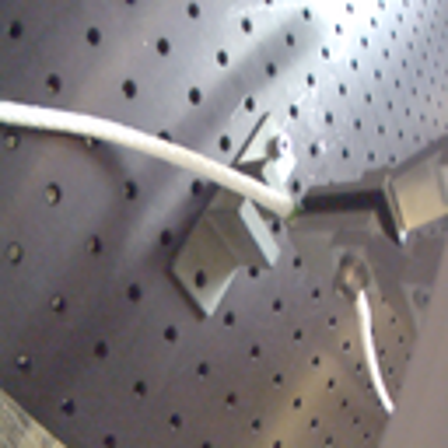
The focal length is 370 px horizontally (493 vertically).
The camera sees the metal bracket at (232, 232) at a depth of 18 centimetres.
